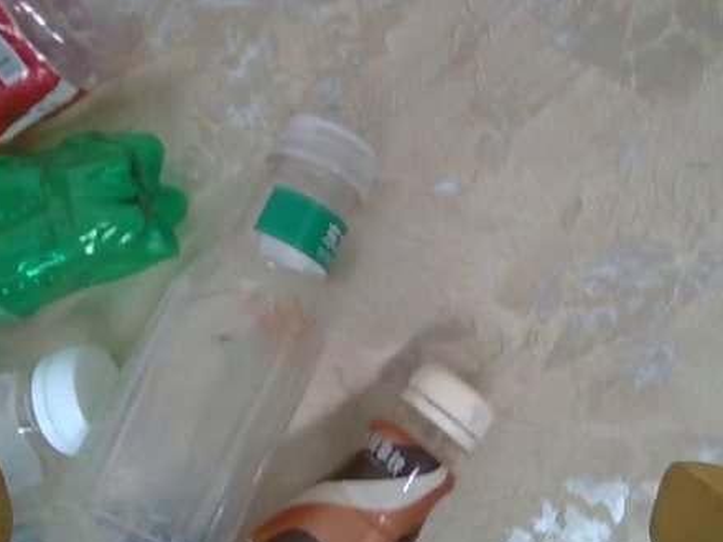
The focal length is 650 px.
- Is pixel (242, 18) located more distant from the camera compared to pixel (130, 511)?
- yep
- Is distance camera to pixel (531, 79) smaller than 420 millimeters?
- yep
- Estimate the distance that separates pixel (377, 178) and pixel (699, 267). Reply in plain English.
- That's roughly 127 millimeters.
